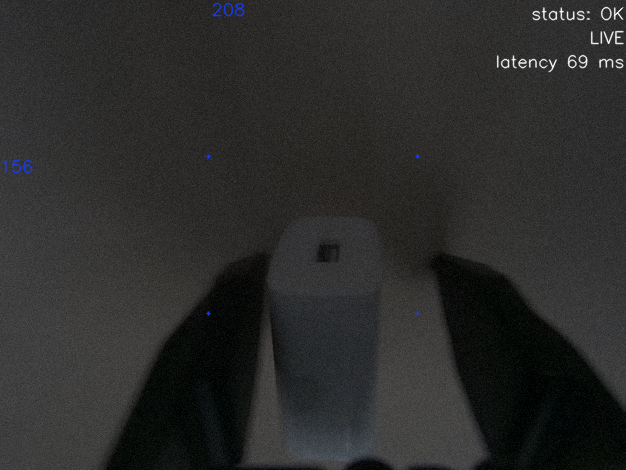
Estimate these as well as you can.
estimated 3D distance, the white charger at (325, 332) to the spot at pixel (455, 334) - 3.2 cm
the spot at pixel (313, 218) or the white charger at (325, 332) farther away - the spot at pixel (313, 218)
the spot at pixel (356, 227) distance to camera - 9.7 cm
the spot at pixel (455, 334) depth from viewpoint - 9.0 cm
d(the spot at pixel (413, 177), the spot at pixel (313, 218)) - 2.7 cm
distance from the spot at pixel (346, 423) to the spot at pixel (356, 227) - 4.7 cm
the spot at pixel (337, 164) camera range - 9.8 cm
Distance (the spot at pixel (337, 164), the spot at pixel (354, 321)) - 4.0 cm
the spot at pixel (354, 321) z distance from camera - 8.0 cm
